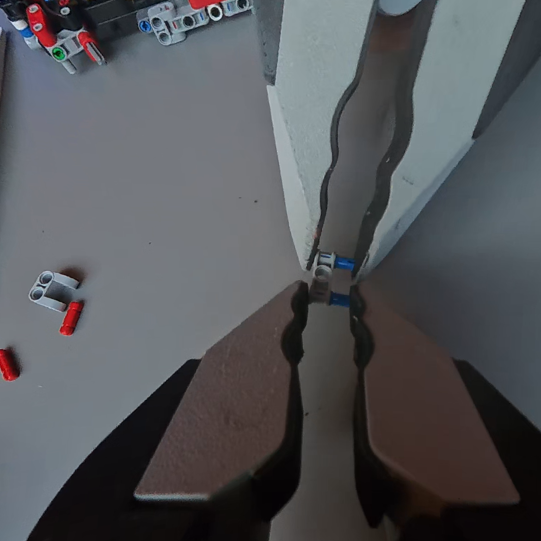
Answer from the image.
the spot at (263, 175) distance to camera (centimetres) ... 20.0
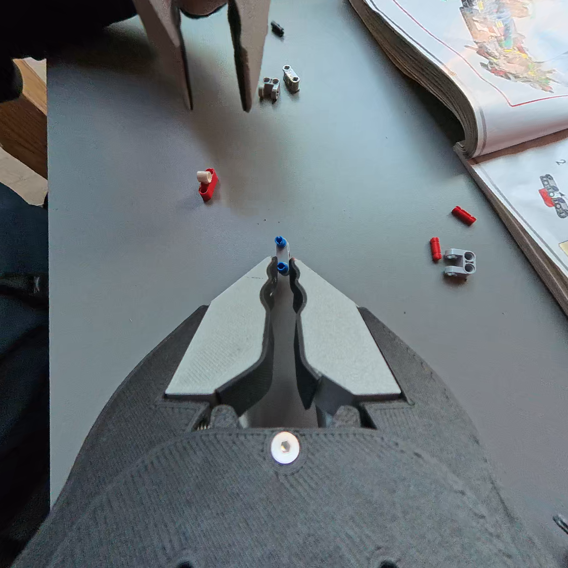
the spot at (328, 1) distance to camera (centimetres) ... 24.1
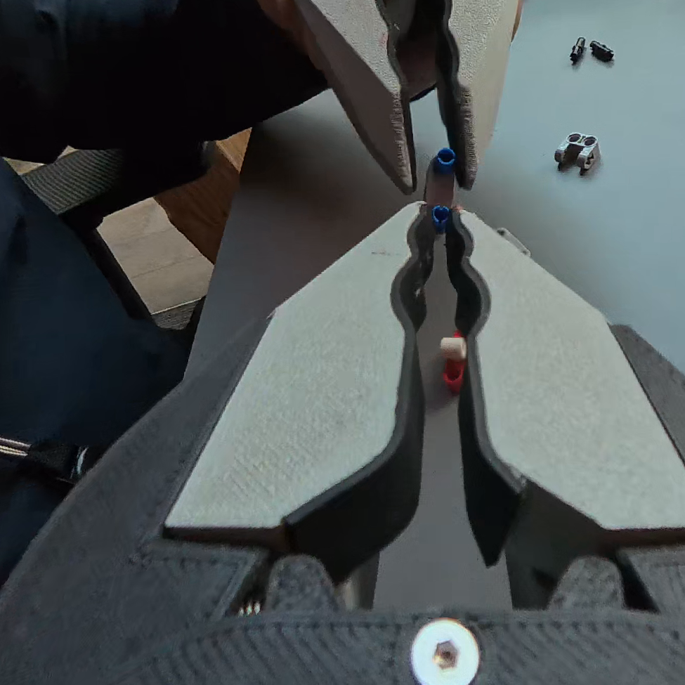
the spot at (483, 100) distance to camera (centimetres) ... 14.4
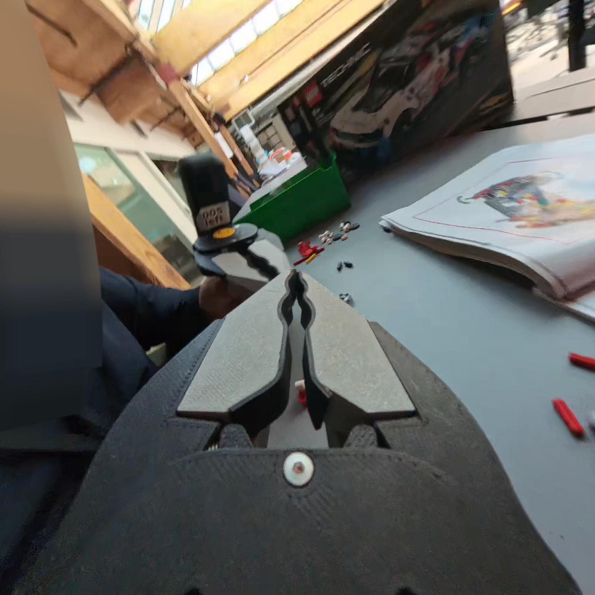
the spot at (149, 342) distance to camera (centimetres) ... 41.7
